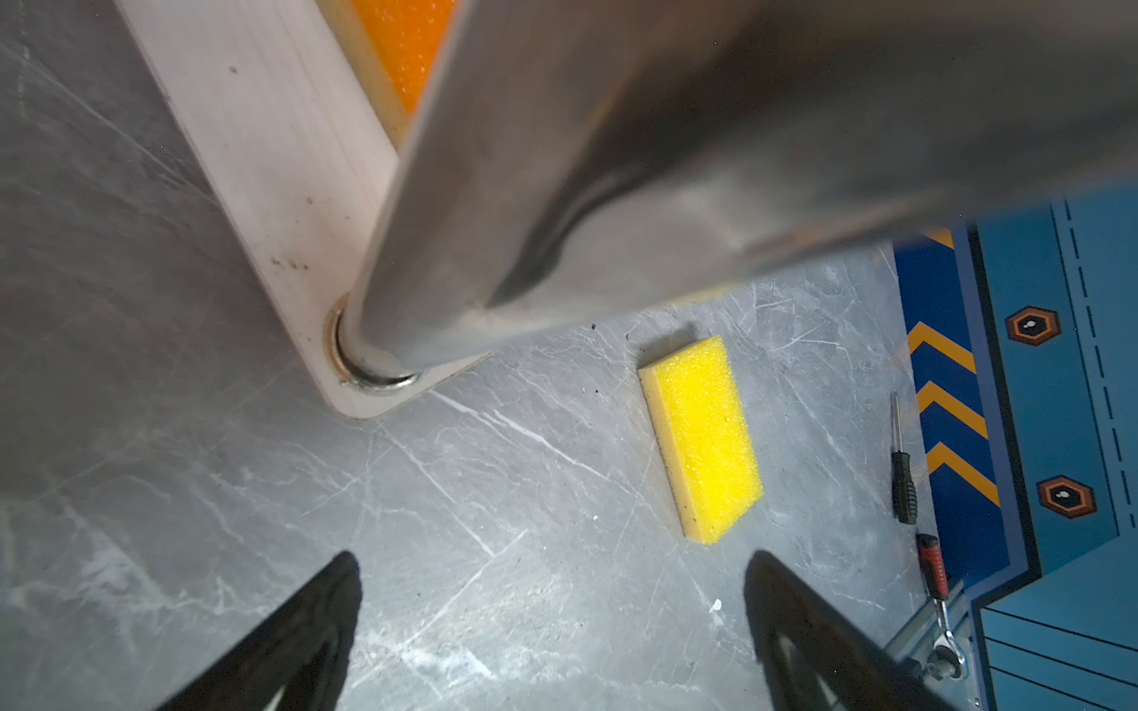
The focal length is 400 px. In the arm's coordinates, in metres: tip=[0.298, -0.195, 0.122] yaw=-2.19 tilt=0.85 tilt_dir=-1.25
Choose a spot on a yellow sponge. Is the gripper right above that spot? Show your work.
Yellow sponge: pixel (689, 381)
Going straight down, the gripper lands at: (423, 503)
Offset right in the image ≈ 0.172 m
Offset up in the image ≈ 0.061 m
Image right, in the arm's axes = (cos(yaw), sin(yaw)) = (cos(-2.19), sin(-2.19)) = (-0.580, -0.814)
Image up, in the arm's axes = (-sin(yaw), cos(yaw)) = (0.814, -0.580)
Move = offset right * image right + offset up * image up = 0.172 * (-0.580, -0.814) + 0.061 * (0.814, -0.580) = (-0.050, -0.175) m
Target = tip + move = (0.298, -0.195) + (-0.050, -0.175) = (0.248, -0.370) m
Length of the move = sqrt((-0.050)^2 + (-0.175)^2) = 0.182 m
Lined up (within 0.02 m)? 0.182 >= 0.02, so no
